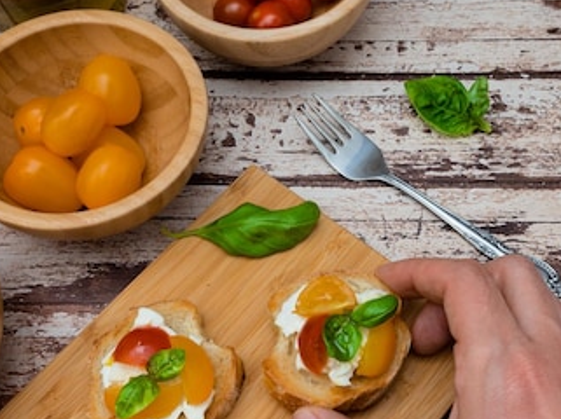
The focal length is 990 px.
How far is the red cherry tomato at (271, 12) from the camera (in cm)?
56.0
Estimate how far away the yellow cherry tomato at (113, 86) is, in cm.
51.9
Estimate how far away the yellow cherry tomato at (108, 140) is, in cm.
52.4
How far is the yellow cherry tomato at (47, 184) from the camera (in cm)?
50.0
